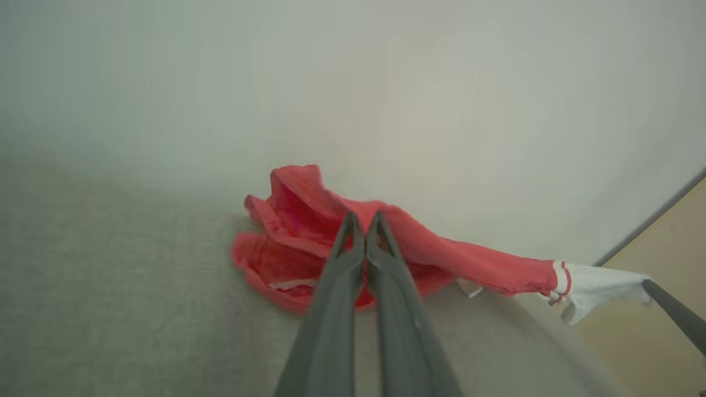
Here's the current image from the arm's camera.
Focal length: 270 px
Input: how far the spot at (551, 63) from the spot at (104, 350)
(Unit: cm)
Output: About 56.6 centimetres.
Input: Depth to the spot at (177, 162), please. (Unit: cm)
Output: About 29.6 centimetres.
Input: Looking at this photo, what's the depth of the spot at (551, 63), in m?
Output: About 0.399 metres.
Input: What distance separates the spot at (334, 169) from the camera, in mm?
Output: About 371 millimetres.
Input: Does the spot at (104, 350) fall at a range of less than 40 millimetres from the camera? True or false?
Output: False.
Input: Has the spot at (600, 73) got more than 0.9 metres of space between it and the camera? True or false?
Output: False.
